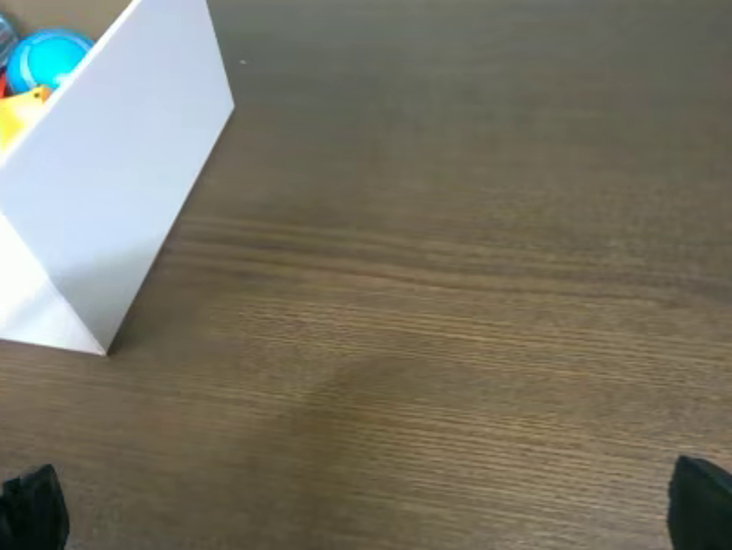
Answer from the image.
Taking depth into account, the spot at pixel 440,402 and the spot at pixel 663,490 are 8.7 cm apart.
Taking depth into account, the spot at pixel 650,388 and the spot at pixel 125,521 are 21.4 cm apart.
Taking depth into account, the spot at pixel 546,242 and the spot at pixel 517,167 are 5.6 cm apart.
